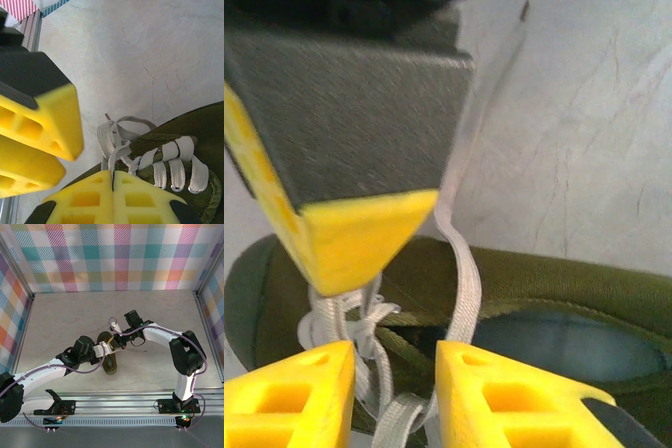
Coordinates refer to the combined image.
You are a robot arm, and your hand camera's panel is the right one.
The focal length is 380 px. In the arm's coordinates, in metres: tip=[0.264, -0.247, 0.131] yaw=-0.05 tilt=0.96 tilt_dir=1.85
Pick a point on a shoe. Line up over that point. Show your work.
Shoe: at (552, 284)
Going straight down, the gripper lands at: (490, 377)
Error right in the picture ~ 0.038 m
Error up in the picture ~ 0.031 m
Picture right, in the arm's axes = (cos(yaw), sin(yaw)) = (cos(-0.05), sin(-0.05)) = (0.999, -0.050)
Picture up, in the arm's axes = (-sin(yaw), cos(yaw)) = (0.050, 0.999)
Move = error right * picture right + error up * picture up = 0.038 * (0.999, -0.050) + 0.031 * (0.050, 0.999) = (0.040, 0.029) m
New position = tip + move = (0.264, -0.247) + (0.040, 0.029) = (0.304, -0.218) m
Distance to move = sqrt(0.040**2 + 0.029**2) = 0.049 m
Already lined up (within 0.02 m)? 0.049 >= 0.02, so no
